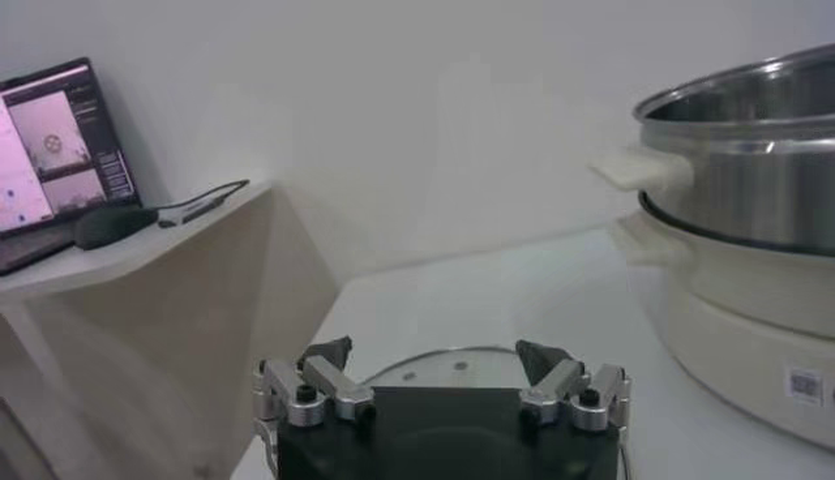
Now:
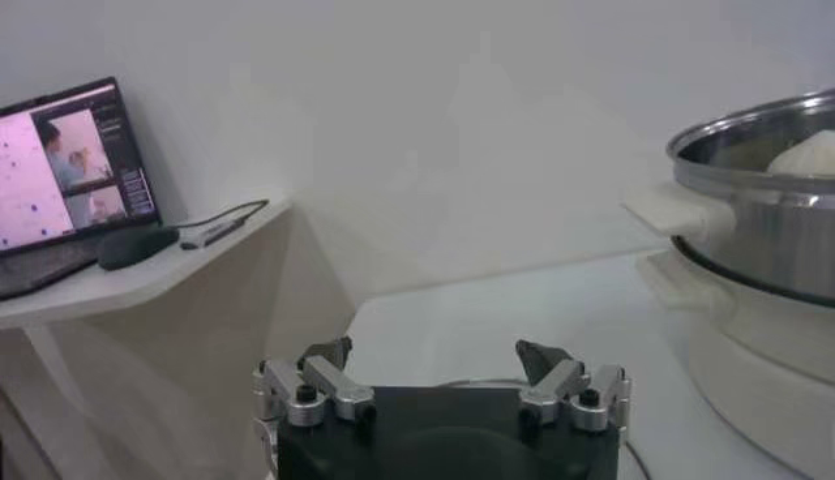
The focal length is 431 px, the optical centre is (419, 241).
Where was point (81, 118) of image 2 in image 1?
[55, 100]
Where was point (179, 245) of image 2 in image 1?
[157, 224]
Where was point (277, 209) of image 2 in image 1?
[257, 189]
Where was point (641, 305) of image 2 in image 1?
[617, 274]
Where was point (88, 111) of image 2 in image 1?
[62, 93]
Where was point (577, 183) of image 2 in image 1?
[555, 157]
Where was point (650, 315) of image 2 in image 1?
[625, 282]
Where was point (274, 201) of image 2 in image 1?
[255, 181]
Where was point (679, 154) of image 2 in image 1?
[645, 116]
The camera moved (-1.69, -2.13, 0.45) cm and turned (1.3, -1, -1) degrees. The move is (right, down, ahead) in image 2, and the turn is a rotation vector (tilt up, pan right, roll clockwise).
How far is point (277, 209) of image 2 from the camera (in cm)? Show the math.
In image 1: (257, 189)
Lens distortion: small
Corrected for the turn = (257, 189) rotated by (-1.3, 1, 1) degrees = (267, 196)
Parallax in y = 196 - 209 = -13 px
Pixels from centre = 196 - 241 = -45 px
Depth = (focal length * move down - pixels from centre * move ahead) / parallax = (431 * (-2.13) - (-45) * 0.45) / (-13) = (-918.03 - (-20.25)) / (-13) = -897.78 / (-13) = 69.1 cm
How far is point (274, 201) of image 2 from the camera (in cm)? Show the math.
In image 1: (255, 181)
Lens distortion: small
Corrected for the turn = (255, 181) rotated by (-1.3, 1, 1) degrees = (265, 189)
Parallax in y = 189 - 201 = -12 px
Pixels from centre = 189 - 241 = -52 px
Depth = (focal length * move down - pixels from centre * move ahead) / parallax = (431 * (-2.13) - (-52) * 0.45) / (-12) = (-918.03 - (-23.4)) / (-12) = -894.63 / (-12) = 74.6 cm
